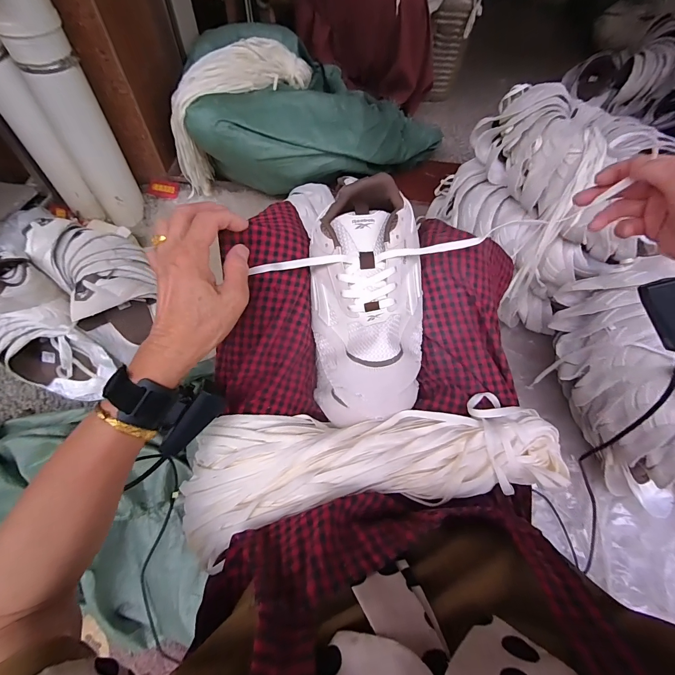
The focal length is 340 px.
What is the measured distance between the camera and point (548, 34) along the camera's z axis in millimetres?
1721

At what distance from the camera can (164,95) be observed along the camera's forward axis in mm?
882

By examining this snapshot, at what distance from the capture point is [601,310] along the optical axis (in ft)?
2.12

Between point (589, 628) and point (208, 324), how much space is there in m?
0.32

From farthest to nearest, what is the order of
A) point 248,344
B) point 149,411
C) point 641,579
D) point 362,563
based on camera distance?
point 641,579 > point 248,344 > point 149,411 > point 362,563

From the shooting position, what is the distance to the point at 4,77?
2.318ft

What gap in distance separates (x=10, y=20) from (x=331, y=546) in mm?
1008

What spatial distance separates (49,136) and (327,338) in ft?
3.08

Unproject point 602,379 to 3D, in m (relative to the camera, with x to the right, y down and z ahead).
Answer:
(0.507, 0.080, 0.646)

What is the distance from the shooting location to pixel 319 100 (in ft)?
2.76

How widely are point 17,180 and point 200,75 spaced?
2.503ft

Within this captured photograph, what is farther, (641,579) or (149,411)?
(641,579)

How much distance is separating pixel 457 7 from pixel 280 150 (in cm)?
79.4

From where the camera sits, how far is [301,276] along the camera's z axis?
377 mm

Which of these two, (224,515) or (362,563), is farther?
(224,515)

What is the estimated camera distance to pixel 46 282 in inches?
30.23

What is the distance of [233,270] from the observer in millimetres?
307

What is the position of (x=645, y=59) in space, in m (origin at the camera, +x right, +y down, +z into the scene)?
(1.038, -0.935, 1.137)

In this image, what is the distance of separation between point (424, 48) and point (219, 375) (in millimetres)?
1146

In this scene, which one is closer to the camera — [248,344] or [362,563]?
[362,563]

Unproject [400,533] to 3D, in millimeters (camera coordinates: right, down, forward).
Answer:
(47, 147, 253)

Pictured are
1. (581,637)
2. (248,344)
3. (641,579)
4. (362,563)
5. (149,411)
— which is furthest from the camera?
(641,579)

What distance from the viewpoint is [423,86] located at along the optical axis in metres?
1.07
